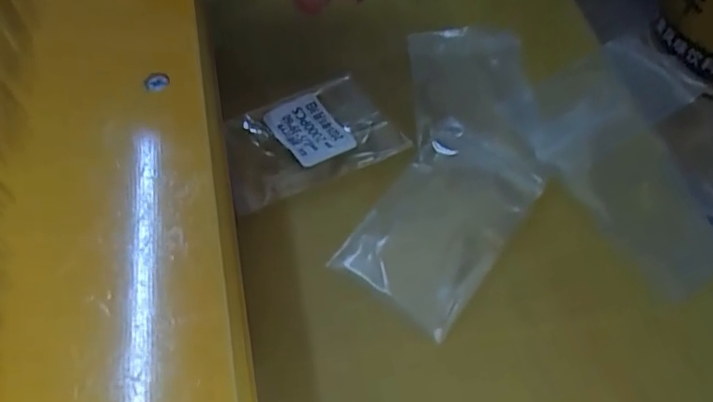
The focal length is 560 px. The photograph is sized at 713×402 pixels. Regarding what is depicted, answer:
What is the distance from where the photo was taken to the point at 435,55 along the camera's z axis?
20.6cm

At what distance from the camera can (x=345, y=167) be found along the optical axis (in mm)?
177

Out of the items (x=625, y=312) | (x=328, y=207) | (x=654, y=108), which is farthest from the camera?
(x=654, y=108)

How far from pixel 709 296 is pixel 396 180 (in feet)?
0.31

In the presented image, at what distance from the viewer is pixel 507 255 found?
0.514 ft

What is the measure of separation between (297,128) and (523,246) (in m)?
0.08

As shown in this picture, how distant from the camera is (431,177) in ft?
0.57

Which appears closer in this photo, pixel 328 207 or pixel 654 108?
pixel 328 207

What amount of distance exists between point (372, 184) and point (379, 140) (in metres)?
0.02

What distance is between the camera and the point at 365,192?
6.79 inches

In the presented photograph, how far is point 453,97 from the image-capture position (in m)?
0.19

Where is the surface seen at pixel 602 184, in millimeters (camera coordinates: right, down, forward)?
(75, -5, 171)

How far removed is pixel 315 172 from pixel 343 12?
3.13 inches

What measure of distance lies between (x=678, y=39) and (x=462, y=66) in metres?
0.08

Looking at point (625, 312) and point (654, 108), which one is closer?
point (625, 312)

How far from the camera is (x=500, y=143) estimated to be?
7.07 inches

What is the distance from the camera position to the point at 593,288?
0.15 meters

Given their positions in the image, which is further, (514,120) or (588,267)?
(514,120)

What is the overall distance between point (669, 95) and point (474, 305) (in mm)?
108

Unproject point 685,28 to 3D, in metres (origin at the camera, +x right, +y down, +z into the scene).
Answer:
(0.117, -0.061, 0.199)

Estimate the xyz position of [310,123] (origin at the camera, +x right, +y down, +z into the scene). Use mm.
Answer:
(-15, -26, 186)

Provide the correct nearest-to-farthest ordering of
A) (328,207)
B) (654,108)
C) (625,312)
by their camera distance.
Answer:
(625,312) → (328,207) → (654,108)

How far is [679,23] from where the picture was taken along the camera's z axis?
7.91 inches
